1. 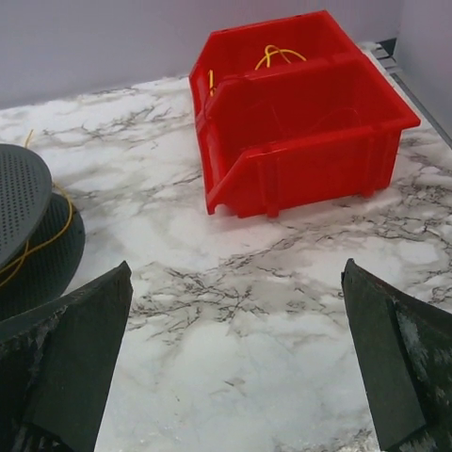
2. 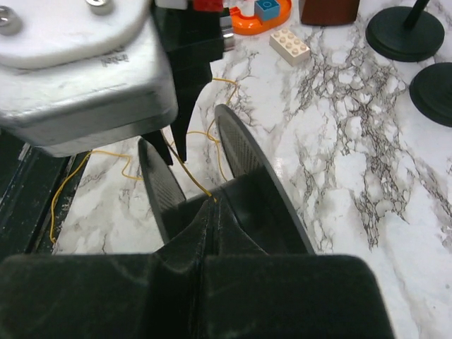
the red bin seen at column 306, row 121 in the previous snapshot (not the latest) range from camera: 396 mm
